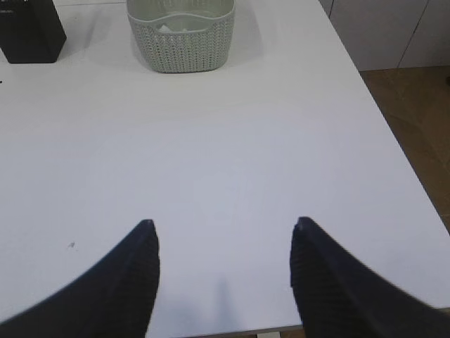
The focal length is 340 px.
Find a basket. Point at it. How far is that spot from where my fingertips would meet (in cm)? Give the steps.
Where the fingertips would meet: at (223, 228), depth ≈ 12.1 cm
Basket: at (181, 32), depth ≈ 46.3 cm
Ahead = object depth − fingertip depth = 46.3 − 12.1 = 34.2 cm
Right of the fingertips ≈ -5.8 cm
Down from the fingertips ≈ -19.0 cm
Distance = √(ahead² + right² + down²) = √(34.2² + (-5.8)² + (-19.0)²) = 39.6 cm
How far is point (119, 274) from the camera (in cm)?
8.2
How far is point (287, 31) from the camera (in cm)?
60.2
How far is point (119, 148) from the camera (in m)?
0.434
